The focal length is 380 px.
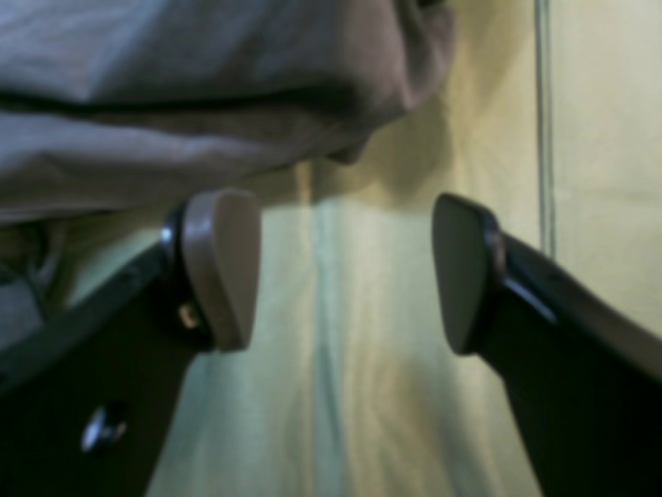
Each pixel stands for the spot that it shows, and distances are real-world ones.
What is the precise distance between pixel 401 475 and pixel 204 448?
9.7cm

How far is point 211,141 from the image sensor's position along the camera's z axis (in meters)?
0.175

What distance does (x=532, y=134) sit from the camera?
0.729 ft

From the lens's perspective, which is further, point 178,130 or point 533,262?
point 178,130

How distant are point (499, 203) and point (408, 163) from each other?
0.057 meters

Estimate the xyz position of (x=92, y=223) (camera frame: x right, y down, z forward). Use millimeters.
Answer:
(-121, -13, 195)

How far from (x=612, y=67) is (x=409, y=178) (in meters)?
0.155

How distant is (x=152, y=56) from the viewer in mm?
152

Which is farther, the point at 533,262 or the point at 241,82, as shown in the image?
the point at 241,82

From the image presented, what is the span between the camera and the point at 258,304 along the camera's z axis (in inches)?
7.73

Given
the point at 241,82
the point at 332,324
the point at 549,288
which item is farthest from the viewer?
the point at 332,324

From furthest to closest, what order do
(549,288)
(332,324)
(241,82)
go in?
(332,324) → (241,82) → (549,288)

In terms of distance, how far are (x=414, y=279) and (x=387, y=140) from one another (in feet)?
0.266

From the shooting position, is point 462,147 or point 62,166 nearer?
point 62,166

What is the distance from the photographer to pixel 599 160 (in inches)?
8.72

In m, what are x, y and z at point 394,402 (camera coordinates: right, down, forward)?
(0.033, 0.079, 0.191)

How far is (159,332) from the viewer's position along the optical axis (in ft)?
0.261

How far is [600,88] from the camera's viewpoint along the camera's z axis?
22.9cm

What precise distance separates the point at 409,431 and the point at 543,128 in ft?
0.624

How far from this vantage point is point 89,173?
0.170 metres

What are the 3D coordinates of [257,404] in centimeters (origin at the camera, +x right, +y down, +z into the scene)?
(-3.6, 7.7, 18.7)

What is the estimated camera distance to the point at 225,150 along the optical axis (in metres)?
0.177

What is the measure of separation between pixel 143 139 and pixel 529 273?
0.164 metres
